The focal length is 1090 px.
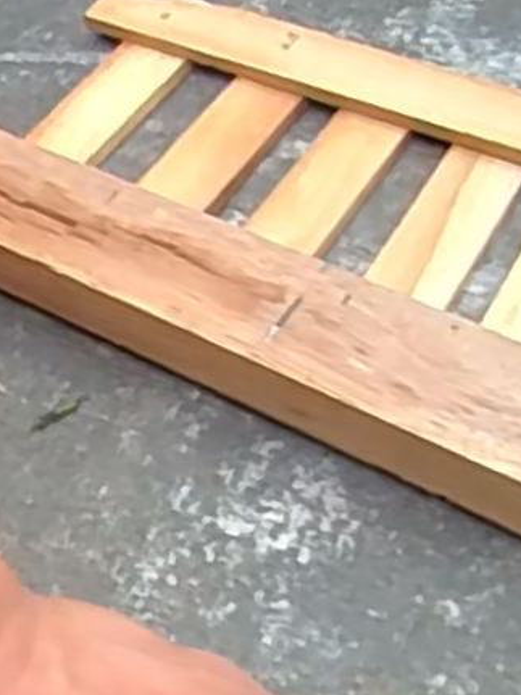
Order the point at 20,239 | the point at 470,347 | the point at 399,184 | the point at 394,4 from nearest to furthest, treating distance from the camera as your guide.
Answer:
the point at 470,347 → the point at 20,239 → the point at 399,184 → the point at 394,4

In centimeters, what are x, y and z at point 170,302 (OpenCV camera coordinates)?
(-3.5, -1.8, 42.4)

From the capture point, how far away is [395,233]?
1.618ft

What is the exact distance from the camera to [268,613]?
0.397 m

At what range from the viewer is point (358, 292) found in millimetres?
420

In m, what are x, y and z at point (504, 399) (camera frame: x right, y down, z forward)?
(0.087, 0.018, 0.386)

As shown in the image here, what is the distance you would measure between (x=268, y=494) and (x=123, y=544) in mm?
58

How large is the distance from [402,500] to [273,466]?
0.052 m

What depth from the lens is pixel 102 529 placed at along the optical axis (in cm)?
42.5

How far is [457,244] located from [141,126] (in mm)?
179

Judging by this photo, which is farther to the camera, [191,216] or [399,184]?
[399,184]

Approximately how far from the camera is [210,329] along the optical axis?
0.416 meters

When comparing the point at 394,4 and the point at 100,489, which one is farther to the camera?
the point at 394,4

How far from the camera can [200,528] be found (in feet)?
1.379

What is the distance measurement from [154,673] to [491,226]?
27.2 cm

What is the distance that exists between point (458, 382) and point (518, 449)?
33mm

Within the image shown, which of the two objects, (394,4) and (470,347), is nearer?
(470,347)

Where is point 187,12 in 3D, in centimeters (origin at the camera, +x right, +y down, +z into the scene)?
(-3.9, -18.0, 57.7)

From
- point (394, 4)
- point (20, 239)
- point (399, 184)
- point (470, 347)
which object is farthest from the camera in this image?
point (394, 4)

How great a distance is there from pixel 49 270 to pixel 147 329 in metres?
0.050

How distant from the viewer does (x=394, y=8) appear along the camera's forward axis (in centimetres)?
60.6

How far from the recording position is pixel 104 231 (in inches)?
17.75

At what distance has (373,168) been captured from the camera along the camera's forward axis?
20.63 inches
